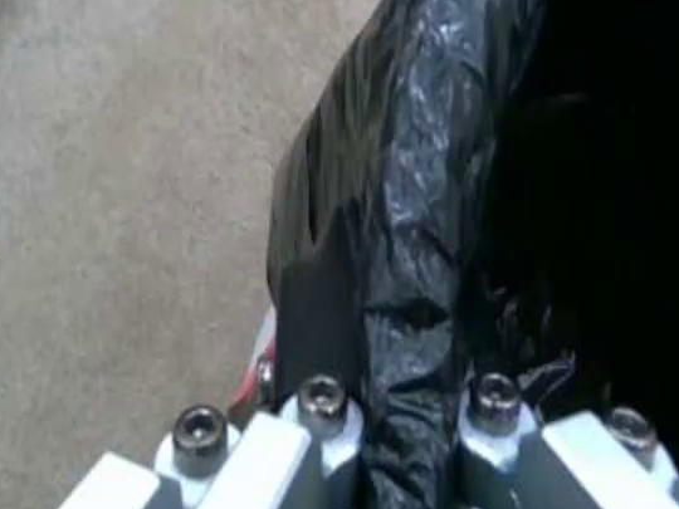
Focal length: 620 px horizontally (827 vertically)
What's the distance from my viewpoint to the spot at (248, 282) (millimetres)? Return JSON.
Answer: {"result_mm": 431}
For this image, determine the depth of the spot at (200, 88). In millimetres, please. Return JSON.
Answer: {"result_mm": 490}
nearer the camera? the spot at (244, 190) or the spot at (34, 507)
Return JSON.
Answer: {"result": "spot at (34, 507)"}
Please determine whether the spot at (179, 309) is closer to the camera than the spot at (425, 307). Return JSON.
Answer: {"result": false}
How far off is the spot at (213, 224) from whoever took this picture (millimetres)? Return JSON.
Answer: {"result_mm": 445}
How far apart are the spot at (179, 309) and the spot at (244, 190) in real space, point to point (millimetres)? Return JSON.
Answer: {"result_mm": 86}
